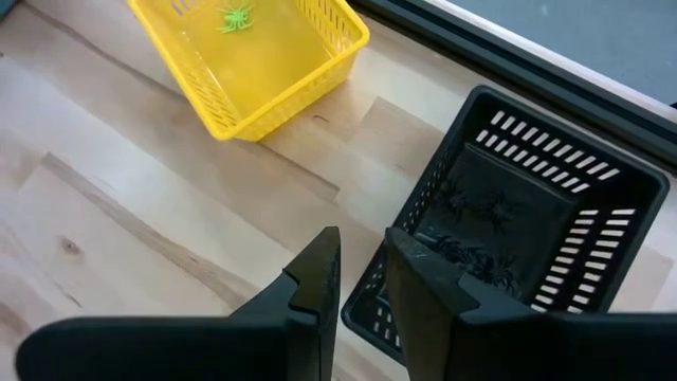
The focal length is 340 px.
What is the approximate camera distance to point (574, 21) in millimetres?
1127

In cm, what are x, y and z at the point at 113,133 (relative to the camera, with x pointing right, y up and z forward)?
(-17.9, 4.4, 27.5)

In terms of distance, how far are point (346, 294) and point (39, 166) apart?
266 mm

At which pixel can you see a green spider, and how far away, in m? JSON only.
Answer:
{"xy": [235, 18], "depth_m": 0.277}

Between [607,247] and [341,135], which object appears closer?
[607,247]

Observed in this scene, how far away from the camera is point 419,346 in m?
0.08

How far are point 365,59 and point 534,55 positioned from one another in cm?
11.8

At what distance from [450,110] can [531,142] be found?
0.06 meters

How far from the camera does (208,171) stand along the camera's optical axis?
10.28 inches

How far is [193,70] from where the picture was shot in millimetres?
242

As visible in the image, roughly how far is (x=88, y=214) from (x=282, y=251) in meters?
0.16

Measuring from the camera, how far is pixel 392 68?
0.26 m

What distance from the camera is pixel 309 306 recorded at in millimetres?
61

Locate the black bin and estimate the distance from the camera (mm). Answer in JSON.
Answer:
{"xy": [508, 222], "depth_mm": 230}

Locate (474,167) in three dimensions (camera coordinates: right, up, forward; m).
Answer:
(0.096, 0.015, 0.239)

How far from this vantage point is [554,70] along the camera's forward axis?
231 mm

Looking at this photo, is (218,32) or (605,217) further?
(218,32)

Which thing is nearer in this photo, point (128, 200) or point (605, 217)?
point (605, 217)

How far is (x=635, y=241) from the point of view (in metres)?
0.17
